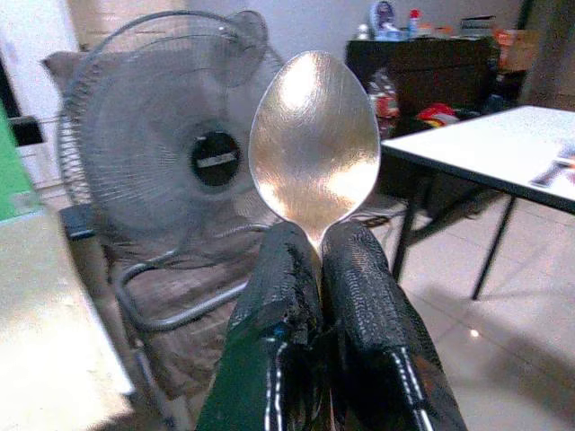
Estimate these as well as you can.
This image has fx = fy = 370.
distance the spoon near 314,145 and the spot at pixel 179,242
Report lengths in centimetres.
58.4 centimeters
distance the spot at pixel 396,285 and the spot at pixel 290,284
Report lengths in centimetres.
2.0 centimeters
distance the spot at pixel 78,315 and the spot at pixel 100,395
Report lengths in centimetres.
9.3 centimeters
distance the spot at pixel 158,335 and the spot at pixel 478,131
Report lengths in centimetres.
80.4 centimeters
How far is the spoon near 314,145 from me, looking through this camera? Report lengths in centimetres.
11.6 centimeters
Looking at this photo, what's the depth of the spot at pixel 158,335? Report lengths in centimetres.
64.9 centimeters
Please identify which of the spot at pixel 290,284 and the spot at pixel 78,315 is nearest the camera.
The spot at pixel 290,284
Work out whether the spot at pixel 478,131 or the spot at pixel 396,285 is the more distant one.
The spot at pixel 478,131
